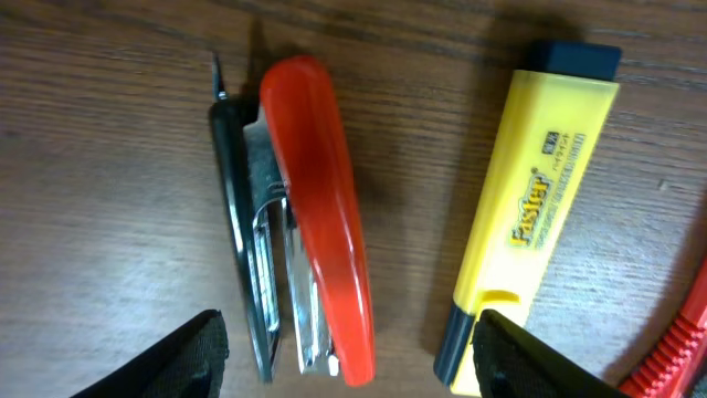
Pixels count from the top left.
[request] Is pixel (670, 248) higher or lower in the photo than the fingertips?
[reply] higher
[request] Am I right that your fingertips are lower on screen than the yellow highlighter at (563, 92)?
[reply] yes
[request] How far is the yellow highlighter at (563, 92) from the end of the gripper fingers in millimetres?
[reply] roughly 81 millimeters
